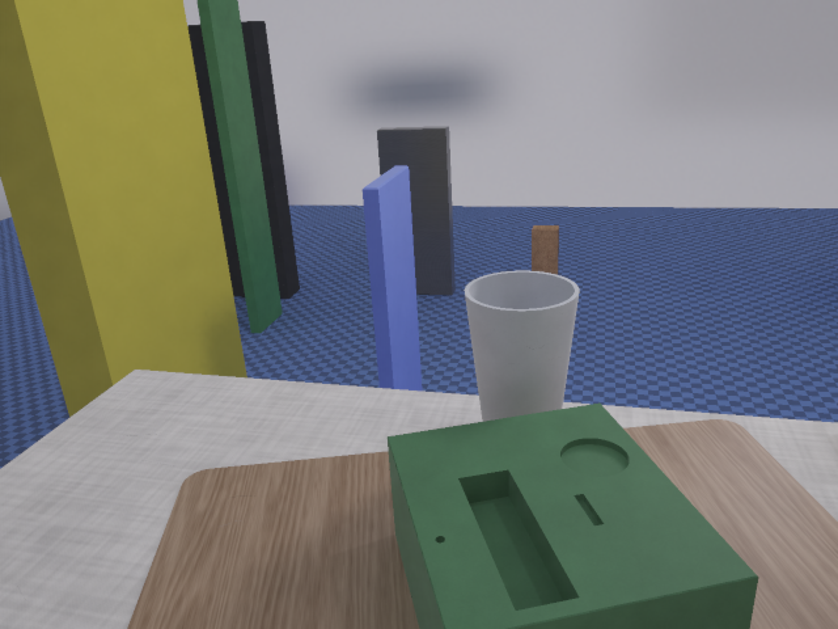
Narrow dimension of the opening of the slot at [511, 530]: 2.6 cm
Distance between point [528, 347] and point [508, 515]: 12.5 cm
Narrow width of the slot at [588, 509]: 0.5 cm
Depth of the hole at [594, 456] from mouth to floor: 0.4 cm
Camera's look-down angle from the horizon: 22 degrees
